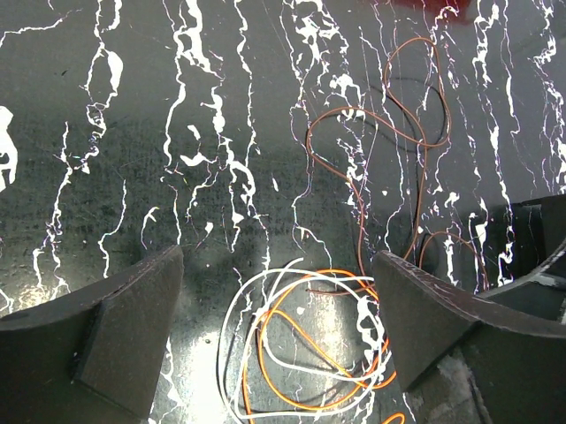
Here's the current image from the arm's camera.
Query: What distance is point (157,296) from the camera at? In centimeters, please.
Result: 11.7cm
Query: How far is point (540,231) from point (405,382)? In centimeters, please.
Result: 37.3cm
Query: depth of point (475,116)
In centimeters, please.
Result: 36.2cm
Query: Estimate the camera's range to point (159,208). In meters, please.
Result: 0.225m
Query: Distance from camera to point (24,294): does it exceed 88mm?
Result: yes
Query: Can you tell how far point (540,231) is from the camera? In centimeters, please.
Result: 37.8cm
